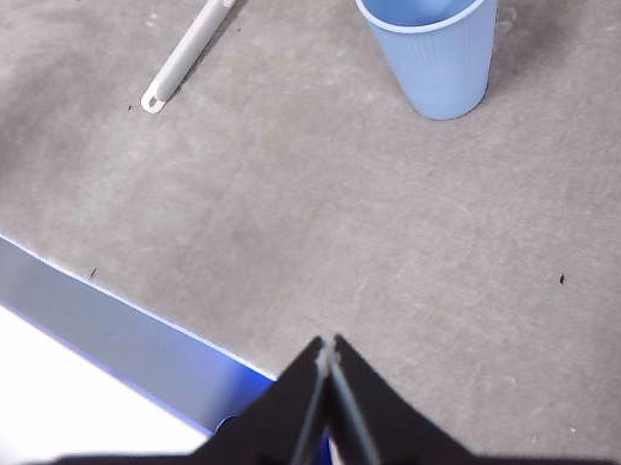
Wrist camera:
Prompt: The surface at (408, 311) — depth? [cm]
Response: 34.5

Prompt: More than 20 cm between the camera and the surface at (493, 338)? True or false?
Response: True

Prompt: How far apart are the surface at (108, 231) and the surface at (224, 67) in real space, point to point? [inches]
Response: 6.8

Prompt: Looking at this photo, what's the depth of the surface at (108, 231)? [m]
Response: 0.458

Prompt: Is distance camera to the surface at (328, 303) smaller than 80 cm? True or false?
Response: True

